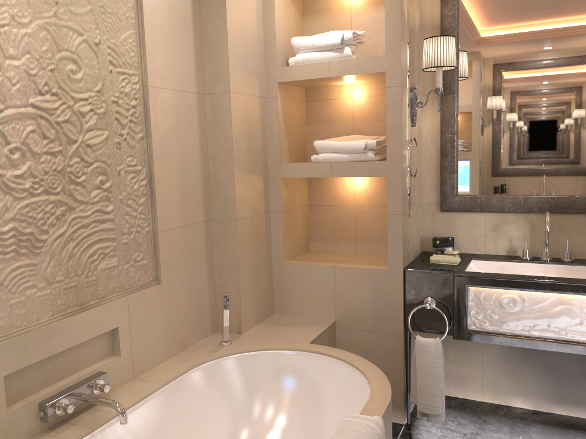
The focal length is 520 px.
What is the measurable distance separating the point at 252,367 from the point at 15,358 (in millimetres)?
1094

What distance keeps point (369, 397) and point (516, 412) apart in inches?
53.6

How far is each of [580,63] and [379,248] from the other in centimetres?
143

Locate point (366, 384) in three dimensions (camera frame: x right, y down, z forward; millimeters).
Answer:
(302, 674, 2138)

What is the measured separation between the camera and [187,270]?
8.34ft

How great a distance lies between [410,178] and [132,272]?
149 centimetres

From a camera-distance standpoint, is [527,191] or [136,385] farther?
[527,191]

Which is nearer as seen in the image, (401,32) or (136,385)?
(136,385)

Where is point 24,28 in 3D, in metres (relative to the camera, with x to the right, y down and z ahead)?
(-0.90, -0.64, 1.74)

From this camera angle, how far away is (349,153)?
2788 mm

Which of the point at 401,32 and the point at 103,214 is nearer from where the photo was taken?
the point at 103,214

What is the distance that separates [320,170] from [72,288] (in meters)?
1.41

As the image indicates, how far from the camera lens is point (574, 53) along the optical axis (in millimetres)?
2655

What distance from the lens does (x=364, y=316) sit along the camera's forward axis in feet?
9.25

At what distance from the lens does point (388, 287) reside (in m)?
2.74

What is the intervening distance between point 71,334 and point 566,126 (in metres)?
2.54

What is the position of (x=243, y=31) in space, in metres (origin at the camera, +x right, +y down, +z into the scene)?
(-0.25, -0.97, 2.67)

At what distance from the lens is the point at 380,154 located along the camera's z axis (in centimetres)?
289

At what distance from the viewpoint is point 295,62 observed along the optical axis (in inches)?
111

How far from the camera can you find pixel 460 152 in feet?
9.69

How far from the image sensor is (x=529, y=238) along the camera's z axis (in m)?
2.88

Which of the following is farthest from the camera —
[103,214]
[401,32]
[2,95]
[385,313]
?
[385,313]

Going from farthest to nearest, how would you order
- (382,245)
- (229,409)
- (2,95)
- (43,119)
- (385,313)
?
(382,245) > (385,313) > (229,409) > (43,119) > (2,95)
